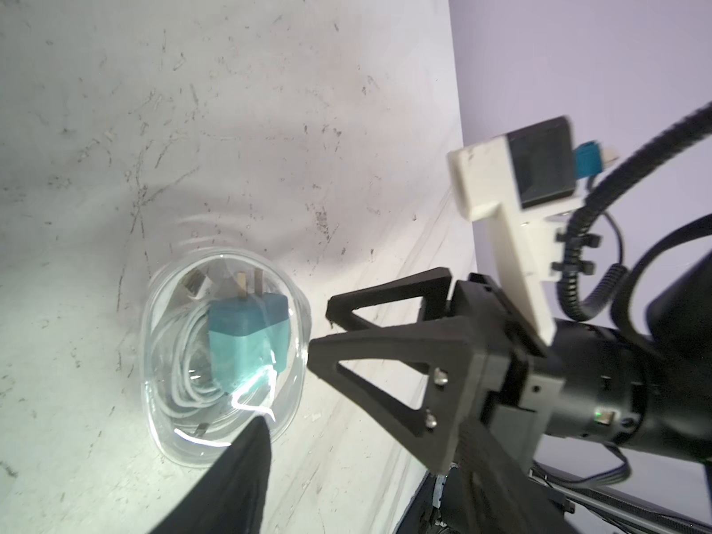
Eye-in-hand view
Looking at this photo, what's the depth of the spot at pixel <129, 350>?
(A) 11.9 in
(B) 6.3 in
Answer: B
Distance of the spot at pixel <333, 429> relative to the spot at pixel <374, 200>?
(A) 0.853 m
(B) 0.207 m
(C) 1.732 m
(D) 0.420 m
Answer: B
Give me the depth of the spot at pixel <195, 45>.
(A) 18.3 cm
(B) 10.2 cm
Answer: A
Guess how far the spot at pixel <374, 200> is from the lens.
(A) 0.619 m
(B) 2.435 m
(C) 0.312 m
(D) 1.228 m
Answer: C
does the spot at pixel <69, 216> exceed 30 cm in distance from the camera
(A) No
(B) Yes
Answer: A
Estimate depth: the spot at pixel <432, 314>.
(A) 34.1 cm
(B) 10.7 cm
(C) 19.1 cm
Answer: C
